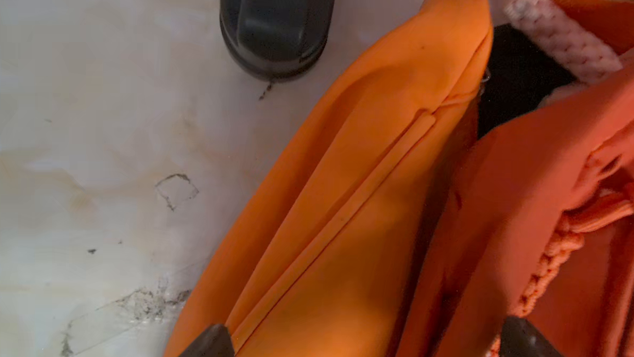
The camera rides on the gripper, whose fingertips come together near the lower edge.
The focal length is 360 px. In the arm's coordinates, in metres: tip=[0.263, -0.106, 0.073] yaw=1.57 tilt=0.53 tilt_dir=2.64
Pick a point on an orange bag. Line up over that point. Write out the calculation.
Orange bag: at (363, 315)
Spot straight below the gripper: (348, 318)
Gap right in the picture ≈ 0.005 m
Gap up in the picture ≈ 0.001 m
Picture right, in the arm's axes = (cos(yaw), sin(yaw)) = (cos(1.57), sin(1.57)) = (0.001, 1.000)
Picture up, in the arm's axes = (-sin(yaw), cos(yaw)) = (-1.000, 0.001)
Move = gap right · picture right + gap up · picture up = 0.005 · (0.001, 1.000) + 0.001 · (-1.000, 0.001) = (-0.001, 0.005) m
New position = tip + move = (0.263, -0.106) + (-0.001, 0.005) = (0.262, -0.101) m
Distance to move = √((-0.001)² + 0.005²) = 0.005 m
Lined up to begin with (within 0.02 m)? 0.005 < 0.02, so yes
